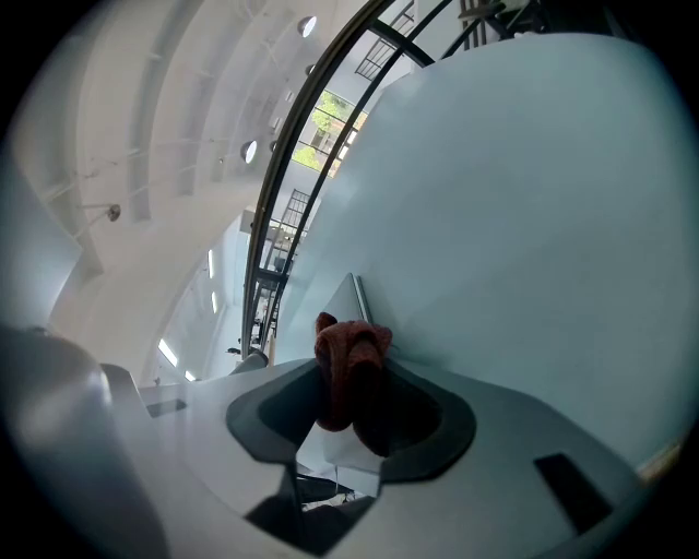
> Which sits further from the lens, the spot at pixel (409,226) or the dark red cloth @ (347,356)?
the spot at pixel (409,226)
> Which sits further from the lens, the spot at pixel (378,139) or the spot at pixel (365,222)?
the spot at pixel (378,139)
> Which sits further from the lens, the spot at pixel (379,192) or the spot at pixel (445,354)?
the spot at pixel (379,192)
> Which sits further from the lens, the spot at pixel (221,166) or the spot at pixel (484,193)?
the spot at pixel (221,166)
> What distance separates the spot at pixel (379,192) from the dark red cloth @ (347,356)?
about 23.0 cm
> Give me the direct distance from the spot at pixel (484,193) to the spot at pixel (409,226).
about 7.6 cm
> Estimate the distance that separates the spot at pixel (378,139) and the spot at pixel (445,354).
about 41.8 cm
